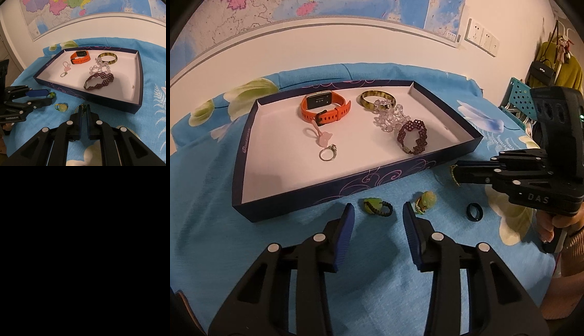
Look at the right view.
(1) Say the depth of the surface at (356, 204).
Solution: 13.5 centimeters.
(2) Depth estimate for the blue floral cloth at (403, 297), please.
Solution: 8.7 centimeters.
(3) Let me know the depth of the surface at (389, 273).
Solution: 10.0 centimeters.
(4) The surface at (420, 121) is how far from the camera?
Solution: 22.0 centimeters.
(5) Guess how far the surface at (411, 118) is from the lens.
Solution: 23.7 centimeters.
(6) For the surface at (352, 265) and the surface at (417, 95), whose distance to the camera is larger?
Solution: The surface at (417, 95).
